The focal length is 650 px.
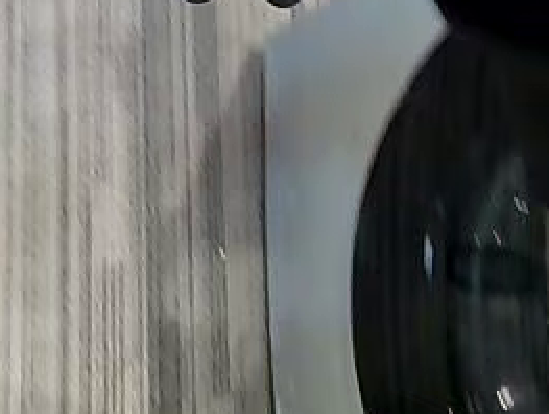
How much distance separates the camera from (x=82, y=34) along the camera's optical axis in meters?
0.628

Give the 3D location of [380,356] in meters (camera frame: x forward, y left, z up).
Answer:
(0.505, -0.079, -0.110)

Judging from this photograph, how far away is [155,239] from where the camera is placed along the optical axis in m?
0.664

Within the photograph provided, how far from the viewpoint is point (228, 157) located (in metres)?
0.701

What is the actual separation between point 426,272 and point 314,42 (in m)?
0.278

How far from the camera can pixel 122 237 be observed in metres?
0.648

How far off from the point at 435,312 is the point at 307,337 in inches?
8.34

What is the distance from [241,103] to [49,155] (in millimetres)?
210

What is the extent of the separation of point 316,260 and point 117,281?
0.640ft

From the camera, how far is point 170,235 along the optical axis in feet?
2.202

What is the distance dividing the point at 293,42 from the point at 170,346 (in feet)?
1.095

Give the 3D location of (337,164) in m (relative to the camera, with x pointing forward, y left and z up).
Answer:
(0.599, -0.057, 0.040)

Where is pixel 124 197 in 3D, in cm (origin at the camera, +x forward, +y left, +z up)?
(64.9, 15.0, 1.0)

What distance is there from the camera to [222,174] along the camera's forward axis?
697 millimetres

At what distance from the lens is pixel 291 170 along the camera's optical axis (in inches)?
26.45

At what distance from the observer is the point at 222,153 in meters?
0.697

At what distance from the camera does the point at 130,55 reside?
65.0cm

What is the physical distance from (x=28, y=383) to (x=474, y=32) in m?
0.618
